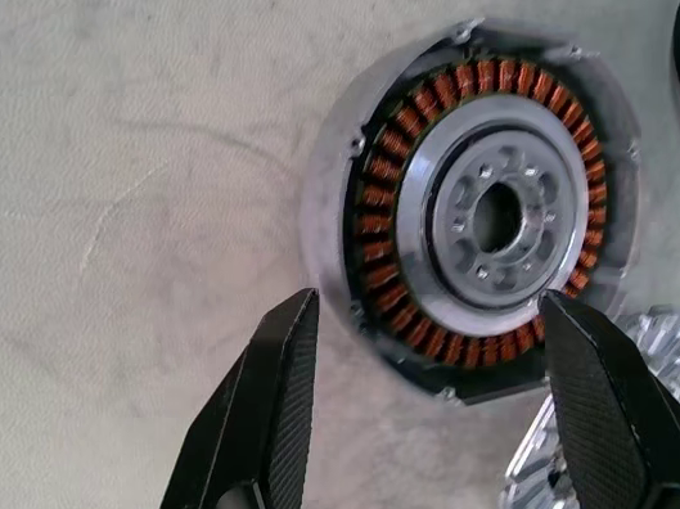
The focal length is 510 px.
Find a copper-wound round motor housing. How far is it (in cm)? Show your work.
Position in the image: (473, 180)
Edge pixels: (425, 390), (518, 25)
Span in pixels = √((518 - 425)² + (390 - 25)²) = 377 px
True span ≈ 9.4 cm
Distance = focal length × true span / span in pixels = 510 × 9.4 / 377 = 12.7 cm
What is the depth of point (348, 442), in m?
0.14
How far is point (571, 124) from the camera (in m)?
0.14
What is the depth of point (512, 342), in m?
0.14
